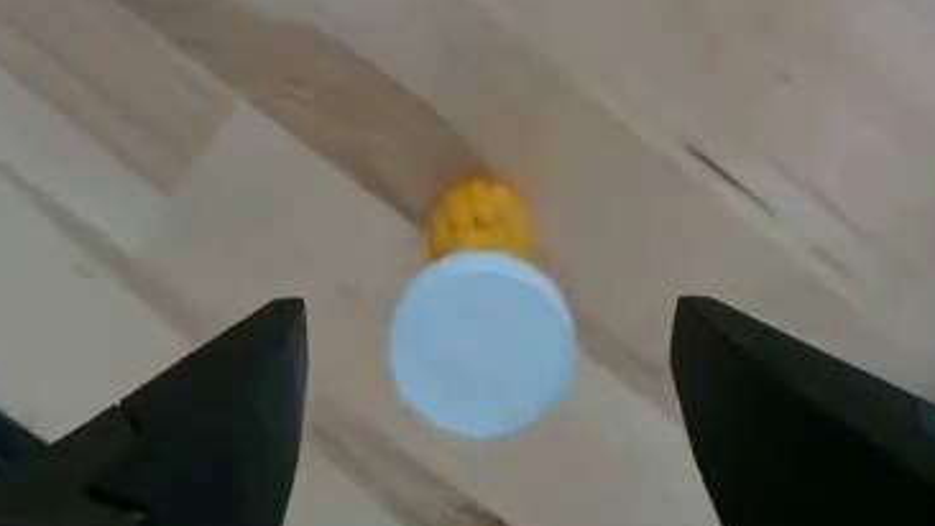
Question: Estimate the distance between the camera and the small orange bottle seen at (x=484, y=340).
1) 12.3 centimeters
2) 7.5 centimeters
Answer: 1

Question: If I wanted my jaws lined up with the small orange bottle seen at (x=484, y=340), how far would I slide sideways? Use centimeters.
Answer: 0.3 centimeters left

